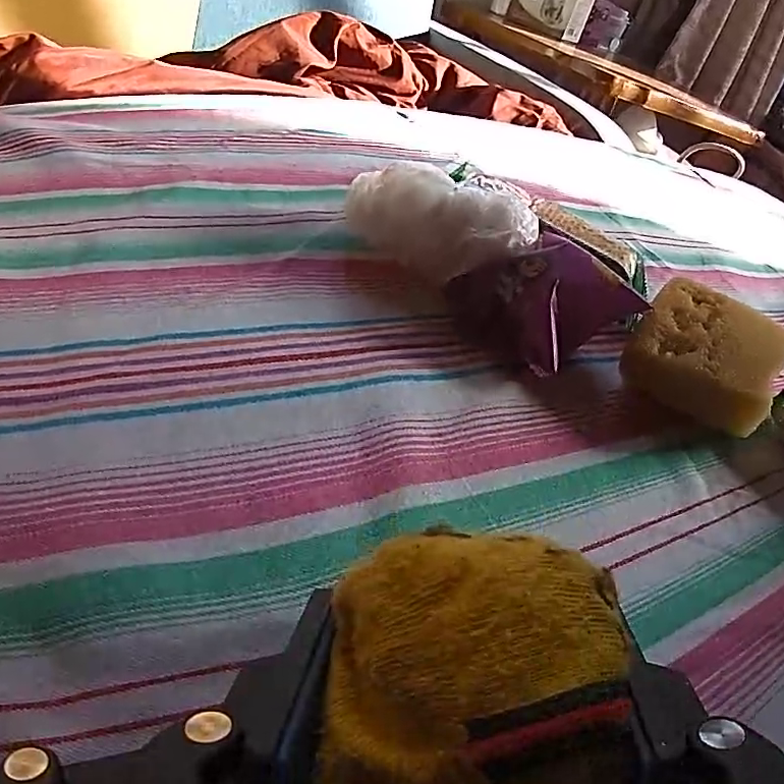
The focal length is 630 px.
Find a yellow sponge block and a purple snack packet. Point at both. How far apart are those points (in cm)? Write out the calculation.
Yellow sponge block: at (703, 353), depth ~ 21.3 cm
Purple snack packet: at (539, 302), depth ~ 20.8 cm
Gap in the image plane ~ 6.3 cm
Depth gap = 21.3 - 20.8 = 0.5 cm
Total distance = sqrt(gap in the image plane**2 + depth gap**2) = sqrt(6.3**2 + 0.5**2) = 6.3 cm
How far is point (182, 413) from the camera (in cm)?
15.1
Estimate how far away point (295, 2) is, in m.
0.715
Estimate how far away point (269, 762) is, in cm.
6.9
